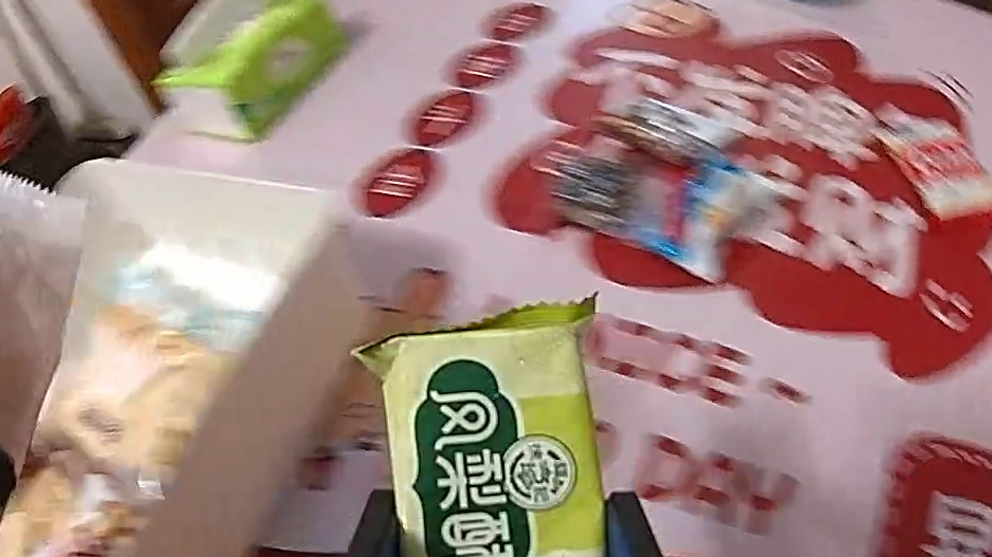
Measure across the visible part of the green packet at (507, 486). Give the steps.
Actual span ≈ 3.6 cm
Opposite edges: (396, 502), (599, 473)
Span in the image = sqrt((599 - 396)^2 + (502 - 473)^2) = 205 px
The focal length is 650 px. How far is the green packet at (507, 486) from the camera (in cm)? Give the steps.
Depth = focal length * actual span / span in the image = 650 * 3.6 / 205 = 11.4 cm
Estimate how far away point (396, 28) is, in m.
0.53
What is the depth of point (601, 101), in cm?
42.2
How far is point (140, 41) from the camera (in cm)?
105.0
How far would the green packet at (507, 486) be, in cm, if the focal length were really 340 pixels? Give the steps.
Depth = focal length * actual span / span in the image = 340 * 3.6 / 205 = 6.0 cm
